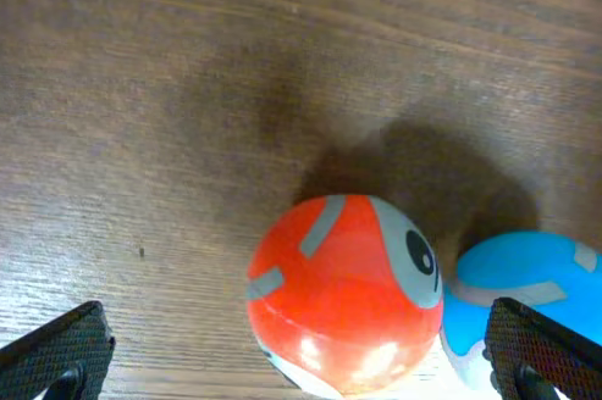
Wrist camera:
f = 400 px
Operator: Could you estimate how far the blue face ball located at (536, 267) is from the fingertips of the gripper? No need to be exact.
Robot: 3 in, roughly.
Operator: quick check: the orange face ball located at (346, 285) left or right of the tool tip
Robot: Right for the orange face ball located at (346, 285).
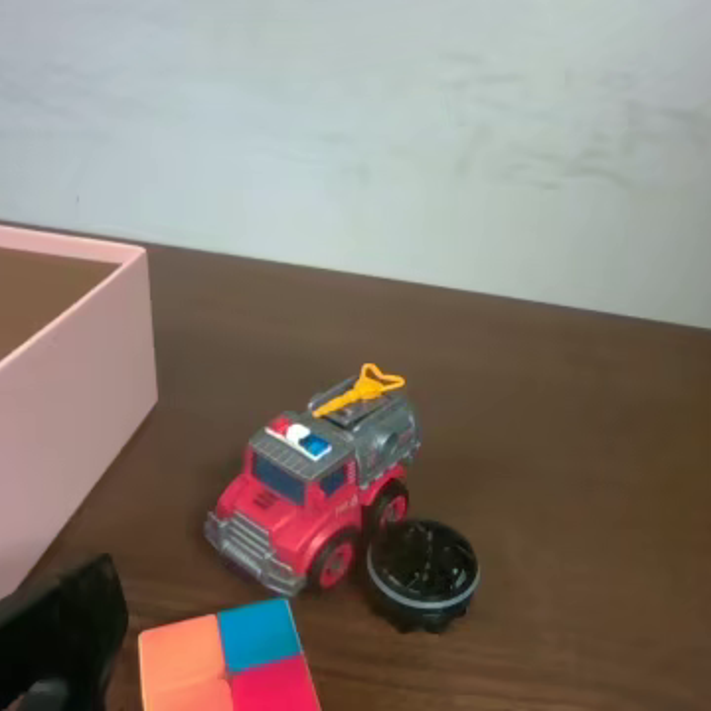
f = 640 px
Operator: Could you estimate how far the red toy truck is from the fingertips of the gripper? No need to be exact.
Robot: 7 in, roughly.
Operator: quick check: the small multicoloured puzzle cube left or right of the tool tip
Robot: Left for the small multicoloured puzzle cube.
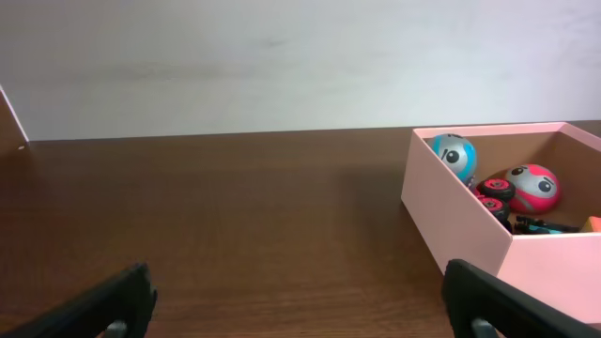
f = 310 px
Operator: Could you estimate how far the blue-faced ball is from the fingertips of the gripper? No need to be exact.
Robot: 11 in, roughly.
